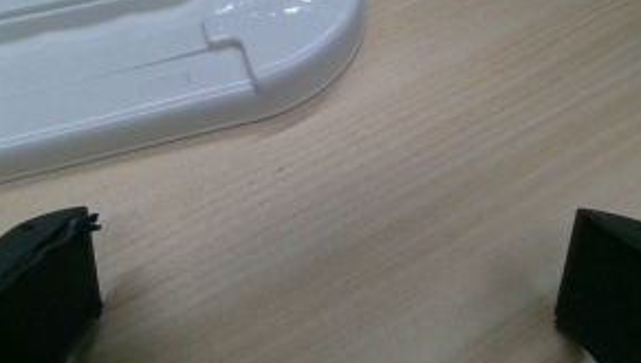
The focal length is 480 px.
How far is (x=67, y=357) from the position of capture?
7.1 centimetres

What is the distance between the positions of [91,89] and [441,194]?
0.084m

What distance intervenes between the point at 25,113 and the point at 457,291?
102 mm

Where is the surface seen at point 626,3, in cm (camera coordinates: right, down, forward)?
(8.6, -5.0, 14.3)

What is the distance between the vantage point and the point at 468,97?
12.3 centimetres

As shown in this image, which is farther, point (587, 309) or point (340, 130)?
point (340, 130)

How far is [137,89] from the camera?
0.354ft

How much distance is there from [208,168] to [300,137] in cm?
2.3

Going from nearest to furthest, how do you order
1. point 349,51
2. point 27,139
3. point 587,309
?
point 587,309, point 27,139, point 349,51

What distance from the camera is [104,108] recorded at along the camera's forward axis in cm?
10.5

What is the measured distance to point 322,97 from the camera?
12.1cm

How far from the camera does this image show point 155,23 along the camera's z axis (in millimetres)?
122

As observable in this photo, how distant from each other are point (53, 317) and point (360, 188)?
6.7 centimetres

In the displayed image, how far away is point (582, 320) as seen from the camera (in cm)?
8.1

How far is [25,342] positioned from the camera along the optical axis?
2.43 inches

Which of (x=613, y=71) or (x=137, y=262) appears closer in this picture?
(x=137, y=262)

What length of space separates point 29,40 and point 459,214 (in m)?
0.114

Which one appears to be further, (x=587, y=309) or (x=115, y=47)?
(x=115, y=47)

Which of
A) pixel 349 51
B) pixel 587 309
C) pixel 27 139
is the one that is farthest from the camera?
pixel 349 51

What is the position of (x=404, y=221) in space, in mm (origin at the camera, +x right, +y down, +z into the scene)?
(18, 9, 106)

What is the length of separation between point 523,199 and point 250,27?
0.075m

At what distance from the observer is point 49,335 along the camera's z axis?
67mm

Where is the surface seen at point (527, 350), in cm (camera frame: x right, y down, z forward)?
(4.0, 3.3, 9.4)
